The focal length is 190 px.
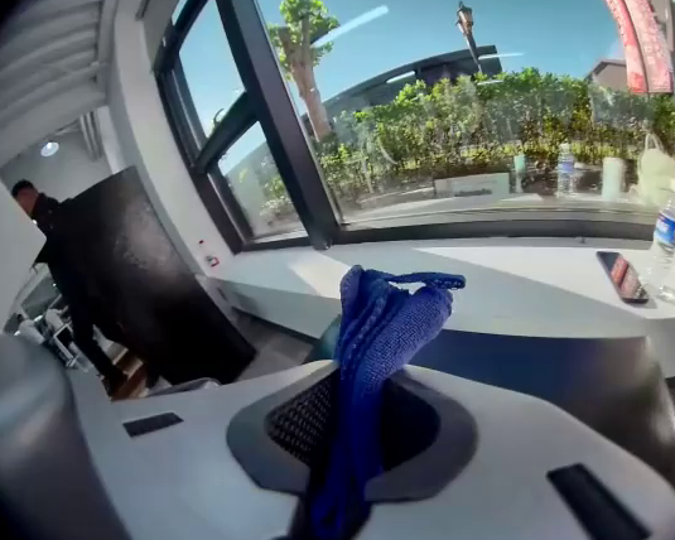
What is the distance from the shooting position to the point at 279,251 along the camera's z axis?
1.010m

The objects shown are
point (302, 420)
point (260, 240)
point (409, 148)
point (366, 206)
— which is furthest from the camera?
point (260, 240)

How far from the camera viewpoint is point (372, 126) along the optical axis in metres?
0.528

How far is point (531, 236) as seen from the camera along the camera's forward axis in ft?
1.212

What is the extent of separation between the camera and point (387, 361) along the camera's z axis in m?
0.081

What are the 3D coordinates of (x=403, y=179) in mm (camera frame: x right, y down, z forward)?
(219, -309, 590)

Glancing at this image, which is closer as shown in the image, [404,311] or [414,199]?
[404,311]

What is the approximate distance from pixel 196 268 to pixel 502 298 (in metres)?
1.647

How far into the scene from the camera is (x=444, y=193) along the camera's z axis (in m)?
0.542

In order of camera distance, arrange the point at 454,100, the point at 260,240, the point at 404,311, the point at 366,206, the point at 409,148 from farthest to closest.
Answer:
the point at 260,240 → the point at 366,206 → the point at 409,148 → the point at 454,100 → the point at 404,311

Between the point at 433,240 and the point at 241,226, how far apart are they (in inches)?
52.32

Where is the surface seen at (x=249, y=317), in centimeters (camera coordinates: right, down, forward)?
(-62.6, 33.2, 128.9)

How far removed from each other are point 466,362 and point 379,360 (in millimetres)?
145

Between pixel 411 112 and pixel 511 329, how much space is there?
61.9cm

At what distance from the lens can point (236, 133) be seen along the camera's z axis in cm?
76.3

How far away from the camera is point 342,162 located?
2.172 feet

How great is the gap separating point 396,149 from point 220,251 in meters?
1.316

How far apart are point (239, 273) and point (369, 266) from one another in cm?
75.7

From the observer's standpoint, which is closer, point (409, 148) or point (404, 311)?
point (404, 311)

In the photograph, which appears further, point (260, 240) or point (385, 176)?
point (260, 240)

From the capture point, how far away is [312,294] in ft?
1.821

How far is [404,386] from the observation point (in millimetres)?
71

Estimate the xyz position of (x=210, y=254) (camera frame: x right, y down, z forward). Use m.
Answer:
(-0.905, -0.108, 1.242)
